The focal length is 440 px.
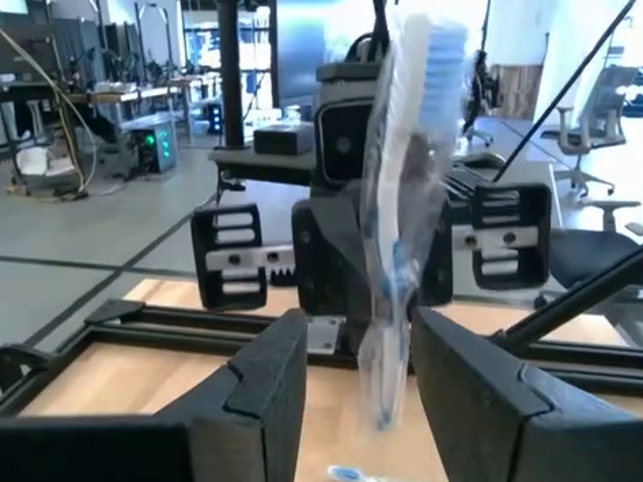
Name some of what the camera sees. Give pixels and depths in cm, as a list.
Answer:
- brush (390, 181): 12.4 cm

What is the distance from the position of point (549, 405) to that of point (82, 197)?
174.71 inches

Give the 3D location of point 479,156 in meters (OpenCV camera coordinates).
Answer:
(0.452, -0.242, 1.271)

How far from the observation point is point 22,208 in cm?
364.7

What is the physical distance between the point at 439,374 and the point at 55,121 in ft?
16.38

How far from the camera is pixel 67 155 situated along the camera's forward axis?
4.22m

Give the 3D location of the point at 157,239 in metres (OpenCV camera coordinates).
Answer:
(-1.161, -0.009, 3.084)

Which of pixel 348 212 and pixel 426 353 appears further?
pixel 348 212

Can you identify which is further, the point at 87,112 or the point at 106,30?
the point at 106,30

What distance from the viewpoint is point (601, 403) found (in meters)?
0.06

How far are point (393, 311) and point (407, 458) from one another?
331mm

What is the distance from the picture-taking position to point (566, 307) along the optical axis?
0.48 metres

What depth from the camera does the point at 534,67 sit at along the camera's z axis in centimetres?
470.2

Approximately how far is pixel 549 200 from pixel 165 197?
4025mm

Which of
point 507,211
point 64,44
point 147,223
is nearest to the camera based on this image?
point 507,211

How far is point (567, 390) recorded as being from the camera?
65mm

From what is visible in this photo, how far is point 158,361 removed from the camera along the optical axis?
544mm

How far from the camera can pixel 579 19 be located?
429.0cm
